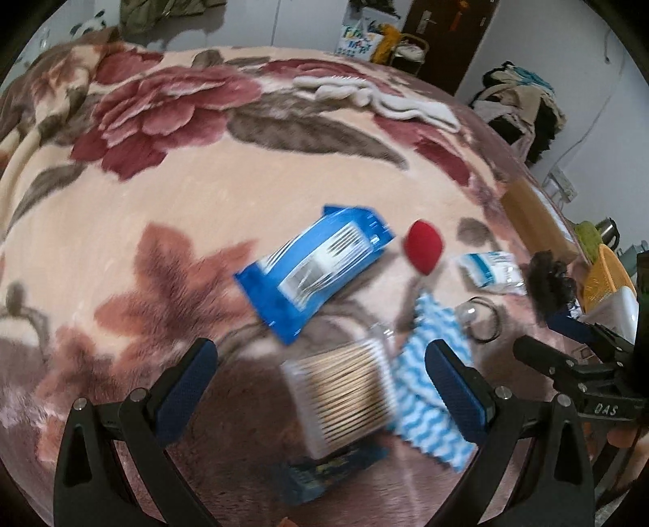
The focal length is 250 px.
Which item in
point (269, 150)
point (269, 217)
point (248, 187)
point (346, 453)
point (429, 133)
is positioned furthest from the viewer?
point (429, 133)

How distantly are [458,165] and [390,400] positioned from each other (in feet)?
1.356

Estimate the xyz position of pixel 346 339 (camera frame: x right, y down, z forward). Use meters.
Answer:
(0.018, 0.053, 0.188)

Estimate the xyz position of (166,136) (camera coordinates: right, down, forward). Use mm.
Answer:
(-264, -226, 315)

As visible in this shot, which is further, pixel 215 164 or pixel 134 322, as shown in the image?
pixel 215 164

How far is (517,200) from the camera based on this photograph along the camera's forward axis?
0.348 metres

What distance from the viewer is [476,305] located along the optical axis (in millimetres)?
237

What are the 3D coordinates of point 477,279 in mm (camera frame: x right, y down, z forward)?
(168, 9, 235)

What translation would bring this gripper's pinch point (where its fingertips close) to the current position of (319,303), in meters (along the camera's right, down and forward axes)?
(-0.003, -0.010, 0.057)

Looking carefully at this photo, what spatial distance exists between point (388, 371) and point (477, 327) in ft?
0.425

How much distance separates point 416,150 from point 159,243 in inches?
15.32

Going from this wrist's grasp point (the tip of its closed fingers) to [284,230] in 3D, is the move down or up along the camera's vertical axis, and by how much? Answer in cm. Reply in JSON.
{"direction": "up", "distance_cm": 7.4}

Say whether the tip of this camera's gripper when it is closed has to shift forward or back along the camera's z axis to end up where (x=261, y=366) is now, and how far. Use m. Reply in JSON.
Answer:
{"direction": "forward", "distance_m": 0.032}

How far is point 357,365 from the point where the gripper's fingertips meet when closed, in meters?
0.050

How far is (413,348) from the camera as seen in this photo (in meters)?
0.188

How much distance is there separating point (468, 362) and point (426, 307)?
7.0 cm

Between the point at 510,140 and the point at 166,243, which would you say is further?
the point at 510,140

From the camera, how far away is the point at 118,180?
0.851ft

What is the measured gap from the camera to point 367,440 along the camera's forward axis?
0.155m

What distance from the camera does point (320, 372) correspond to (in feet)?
0.499

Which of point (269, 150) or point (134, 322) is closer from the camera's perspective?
point (134, 322)

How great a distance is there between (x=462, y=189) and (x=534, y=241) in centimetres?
16.6

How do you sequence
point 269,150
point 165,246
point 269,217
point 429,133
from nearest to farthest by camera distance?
point 165,246, point 269,217, point 269,150, point 429,133

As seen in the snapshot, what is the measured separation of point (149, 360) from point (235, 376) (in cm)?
7.2

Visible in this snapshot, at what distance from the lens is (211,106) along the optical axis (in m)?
0.370

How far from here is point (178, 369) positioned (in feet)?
0.266

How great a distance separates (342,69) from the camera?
2.005 feet
